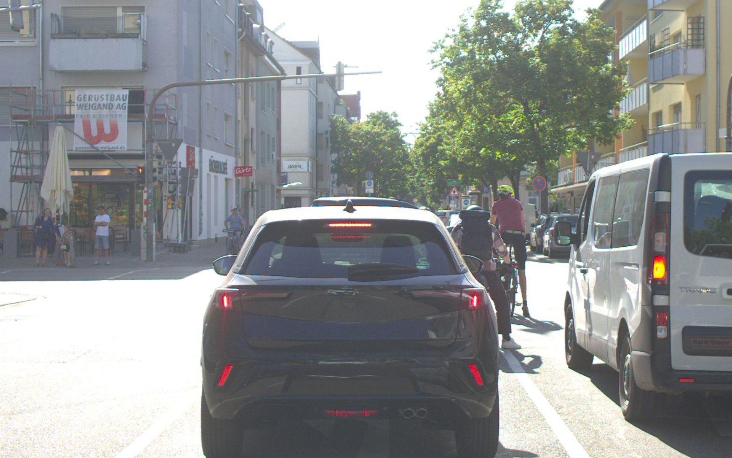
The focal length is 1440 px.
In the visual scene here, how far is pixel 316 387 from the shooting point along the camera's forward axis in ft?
26.1

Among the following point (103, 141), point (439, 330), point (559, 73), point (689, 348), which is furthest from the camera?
point (559, 73)

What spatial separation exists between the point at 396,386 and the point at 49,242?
34.6 m

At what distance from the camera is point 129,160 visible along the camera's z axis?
5083 centimetres

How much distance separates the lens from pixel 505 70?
57684mm

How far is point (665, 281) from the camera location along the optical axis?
10.5 metres

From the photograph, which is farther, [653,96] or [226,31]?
[653,96]

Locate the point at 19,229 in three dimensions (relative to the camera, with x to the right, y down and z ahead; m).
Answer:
(-10.83, 0.02, 45.02)

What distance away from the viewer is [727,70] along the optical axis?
50.1m

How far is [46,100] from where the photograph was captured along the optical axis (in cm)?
5114

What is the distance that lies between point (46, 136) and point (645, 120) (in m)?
32.4

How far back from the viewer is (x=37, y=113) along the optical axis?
5116 centimetres

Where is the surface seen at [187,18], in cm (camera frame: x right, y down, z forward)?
(-627, -733, 5070)

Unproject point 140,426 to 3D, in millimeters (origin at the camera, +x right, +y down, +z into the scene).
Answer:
(-1580, 1371, 10109)

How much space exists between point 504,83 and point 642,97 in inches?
455

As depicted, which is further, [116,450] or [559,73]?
[559,73]

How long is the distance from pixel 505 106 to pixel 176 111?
14228 millimetres

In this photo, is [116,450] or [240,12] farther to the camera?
[240,12]

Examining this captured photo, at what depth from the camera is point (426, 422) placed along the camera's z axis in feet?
27.3

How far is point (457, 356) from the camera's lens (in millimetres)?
8208

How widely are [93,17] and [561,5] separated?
1975 cm

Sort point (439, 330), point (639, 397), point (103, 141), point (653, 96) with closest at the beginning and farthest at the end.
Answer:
1. point (439, 330)
2. point (639, 397)
3. point (103, 141)
4. point (653, 96)

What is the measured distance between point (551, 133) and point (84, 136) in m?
20.3
